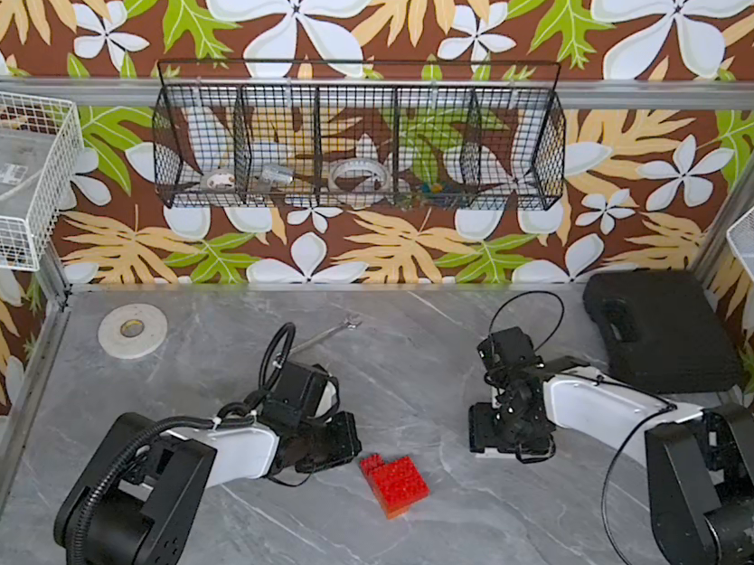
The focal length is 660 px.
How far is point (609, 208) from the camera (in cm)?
113.5
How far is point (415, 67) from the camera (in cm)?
93.8
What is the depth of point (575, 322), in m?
1.207
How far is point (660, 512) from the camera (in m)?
0.565
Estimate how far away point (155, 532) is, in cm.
52.5
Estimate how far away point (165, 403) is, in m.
1.068
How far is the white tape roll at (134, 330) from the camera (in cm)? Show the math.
Endpoints: (98, 330), (170, 330)
Actual size: about 12.7 cm
Size in the image = 170 - 98 = 72 px
Depth = focal length * actual size / size in the image = 660 * 12.7 / 72 = 116.4 cm
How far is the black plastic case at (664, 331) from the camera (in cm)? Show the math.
Endpoints: (600, 331), (729, 331)
Actual size: about 21.5 cm
Size in the image = 729 - 600 = 129 px
Depth = focal length * actual size / size in the image = 660 * 21.5 / 129 = 110.0 cm
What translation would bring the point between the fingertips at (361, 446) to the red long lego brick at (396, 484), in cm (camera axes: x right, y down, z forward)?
4.9, 4.6, -6.0
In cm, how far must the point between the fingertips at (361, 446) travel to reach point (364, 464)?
3.2
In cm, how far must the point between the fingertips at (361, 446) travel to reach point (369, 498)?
8.4
